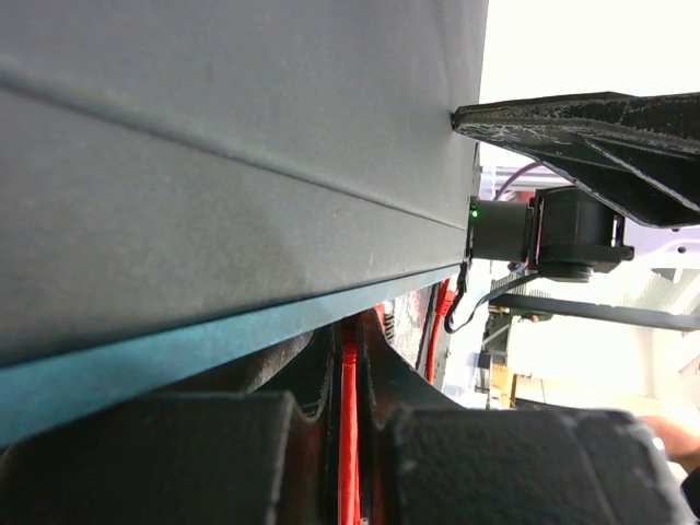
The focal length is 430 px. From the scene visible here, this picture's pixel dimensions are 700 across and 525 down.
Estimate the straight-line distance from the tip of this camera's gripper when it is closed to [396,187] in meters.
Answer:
0.059

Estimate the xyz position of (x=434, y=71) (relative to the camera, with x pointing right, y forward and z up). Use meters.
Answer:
(0.023, 0.122, 0.055)

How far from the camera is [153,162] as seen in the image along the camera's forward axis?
0.129ft

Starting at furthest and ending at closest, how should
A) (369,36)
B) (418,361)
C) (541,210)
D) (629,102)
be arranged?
(541,210)
(418,361)
(629,102)
(369,36)

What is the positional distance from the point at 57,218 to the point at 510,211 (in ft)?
1.394

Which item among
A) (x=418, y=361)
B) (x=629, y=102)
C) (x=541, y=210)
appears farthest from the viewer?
(x=541, y=210)

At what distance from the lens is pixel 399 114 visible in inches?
3.94

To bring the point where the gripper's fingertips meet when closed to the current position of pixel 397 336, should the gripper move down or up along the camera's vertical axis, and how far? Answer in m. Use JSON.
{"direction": "down", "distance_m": 0.027}

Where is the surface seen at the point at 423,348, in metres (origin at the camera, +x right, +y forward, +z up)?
(0.056, 0.356, -0.070)

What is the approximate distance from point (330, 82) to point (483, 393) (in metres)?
0.958

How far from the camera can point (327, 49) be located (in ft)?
0.214

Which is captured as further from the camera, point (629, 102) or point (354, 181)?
point (629, 102)

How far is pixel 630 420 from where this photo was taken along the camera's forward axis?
33 mm

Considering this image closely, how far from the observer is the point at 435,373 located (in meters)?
0.399

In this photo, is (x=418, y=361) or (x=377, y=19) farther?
(x=418, y=361)

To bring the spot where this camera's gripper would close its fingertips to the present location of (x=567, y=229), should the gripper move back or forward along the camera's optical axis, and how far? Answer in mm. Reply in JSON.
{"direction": "forward", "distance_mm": 231}

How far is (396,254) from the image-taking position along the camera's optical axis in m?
0.114

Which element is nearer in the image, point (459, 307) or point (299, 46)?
point (299, 46)

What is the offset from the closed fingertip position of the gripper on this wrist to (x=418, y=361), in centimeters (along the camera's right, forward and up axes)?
(5.1, 19.3, -5.9)

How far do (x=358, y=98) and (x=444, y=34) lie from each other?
0.219 ft

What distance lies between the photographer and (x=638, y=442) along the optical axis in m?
0.032

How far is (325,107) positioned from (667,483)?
0.061 m

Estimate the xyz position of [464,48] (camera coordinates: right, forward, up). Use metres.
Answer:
(0.039, 0.153, 0.078)

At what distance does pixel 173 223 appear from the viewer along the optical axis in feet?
0.140

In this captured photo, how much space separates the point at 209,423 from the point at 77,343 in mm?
13

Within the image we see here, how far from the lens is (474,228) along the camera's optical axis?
0.429m

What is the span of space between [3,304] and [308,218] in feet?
0.142
